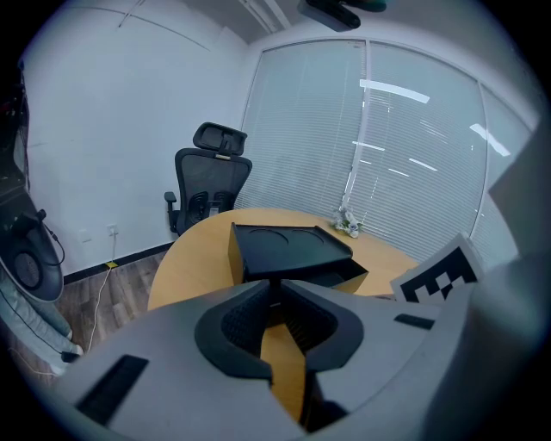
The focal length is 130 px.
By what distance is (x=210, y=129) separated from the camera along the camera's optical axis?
1.873ft

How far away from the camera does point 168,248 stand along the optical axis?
1.070 metres

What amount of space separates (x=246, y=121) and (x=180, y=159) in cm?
84.4

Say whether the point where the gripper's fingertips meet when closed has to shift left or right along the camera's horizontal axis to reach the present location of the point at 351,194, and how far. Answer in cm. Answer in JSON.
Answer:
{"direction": "right", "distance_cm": 50.1}

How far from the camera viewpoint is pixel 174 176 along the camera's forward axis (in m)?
0.920

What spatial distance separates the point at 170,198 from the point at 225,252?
2.860 feet

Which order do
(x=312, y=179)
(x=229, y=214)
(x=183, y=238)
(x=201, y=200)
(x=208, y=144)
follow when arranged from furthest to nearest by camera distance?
(x=312, y=179) > (x=201, y=200) > (x=208, y=144) > (x=229, y=214) > (x=183, y=238)

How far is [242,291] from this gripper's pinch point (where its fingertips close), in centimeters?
4.1

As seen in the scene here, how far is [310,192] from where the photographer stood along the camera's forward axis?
3.044ft

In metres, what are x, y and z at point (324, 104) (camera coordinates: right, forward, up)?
(0.360, 0.736, 0.847)

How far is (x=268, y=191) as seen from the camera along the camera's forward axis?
3.610 ft

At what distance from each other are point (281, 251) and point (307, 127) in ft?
3.267

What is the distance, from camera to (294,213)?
2.479ft

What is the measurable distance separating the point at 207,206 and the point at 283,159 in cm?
66.5

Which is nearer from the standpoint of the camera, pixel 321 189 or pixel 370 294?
pixel 370 294

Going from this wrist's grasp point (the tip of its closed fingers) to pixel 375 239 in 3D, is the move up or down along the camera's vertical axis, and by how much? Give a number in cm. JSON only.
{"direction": "down", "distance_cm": 5.8}

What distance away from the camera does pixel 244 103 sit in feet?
3.387

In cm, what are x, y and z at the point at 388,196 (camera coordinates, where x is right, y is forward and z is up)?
(72.3, 66.7, 14.6)

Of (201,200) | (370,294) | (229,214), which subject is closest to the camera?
(370,294)

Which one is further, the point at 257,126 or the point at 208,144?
the point at 257,126

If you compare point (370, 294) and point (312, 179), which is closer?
point (370, 294)

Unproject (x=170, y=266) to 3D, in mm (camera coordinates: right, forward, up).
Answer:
(-187, 189, -84)

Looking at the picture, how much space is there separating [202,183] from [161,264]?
673 mm

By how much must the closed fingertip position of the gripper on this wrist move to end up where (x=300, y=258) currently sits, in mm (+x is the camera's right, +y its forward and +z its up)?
(32, 92, -10)

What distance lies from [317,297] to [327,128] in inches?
41.04

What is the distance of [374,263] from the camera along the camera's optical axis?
1.175 ft

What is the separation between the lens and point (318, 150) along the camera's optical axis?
83.5 cm
